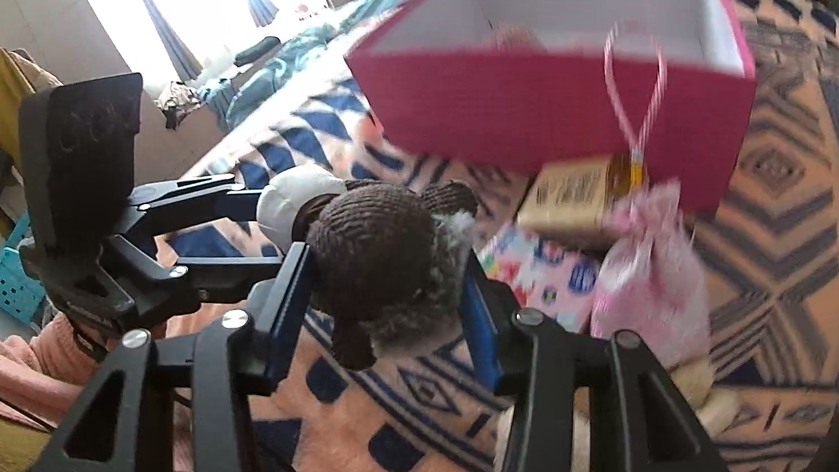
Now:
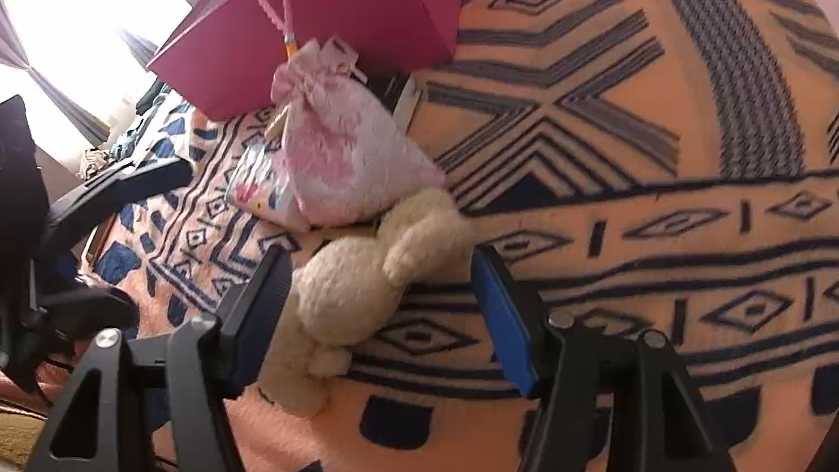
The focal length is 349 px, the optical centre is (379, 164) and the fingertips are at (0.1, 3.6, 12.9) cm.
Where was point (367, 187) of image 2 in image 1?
[673, 354]
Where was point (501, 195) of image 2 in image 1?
[734, 371]
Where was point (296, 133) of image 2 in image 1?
[641, 285]
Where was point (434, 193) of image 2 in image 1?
[708, 365]
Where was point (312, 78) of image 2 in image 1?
[668, 229]
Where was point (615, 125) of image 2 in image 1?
[806, 330]
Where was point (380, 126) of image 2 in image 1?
[703, 299]
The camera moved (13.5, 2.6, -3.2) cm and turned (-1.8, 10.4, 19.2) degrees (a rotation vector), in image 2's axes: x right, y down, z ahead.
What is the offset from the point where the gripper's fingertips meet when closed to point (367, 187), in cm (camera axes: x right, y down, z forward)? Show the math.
Match in image 1: (673, 354)
Lens distortion: too large to triangulate
Estimated depth ≈ 15.1 cm
Right of the camera = (x - centre x) × depth / focal length = (367 - 379) × 15.1 / 349 = -0.5 cm
Down from the camera = (y - centre y) × depth / focal length = (187 - 164) × 15.1 / 349 = 1.0 cm
From the fingertips = (right, down, depth) - fingertips = (-0.5, 1.0, 15.1) - (0.1, 3.6, 12.9) = (-0.6, -2.6, 2.2) cm
Would closing now pinch that exact spot? no
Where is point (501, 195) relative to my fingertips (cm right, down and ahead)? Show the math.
Match in image 1: (734, 371)
Lens distortion: too large to triangulate
Estimated depth ≈ 14.6 cm
Right of the camera ≈ 5.4 cm
Down from the camera ≈ 1.4 cm
From the fingertips = (right, down, depth) - fingertips = (5.4, 1.4, 14.6) - (0.1, 3.6, 12.9) = (5.3, -2.2, 1.7) cm
Would closing now pinch that exact spot? no
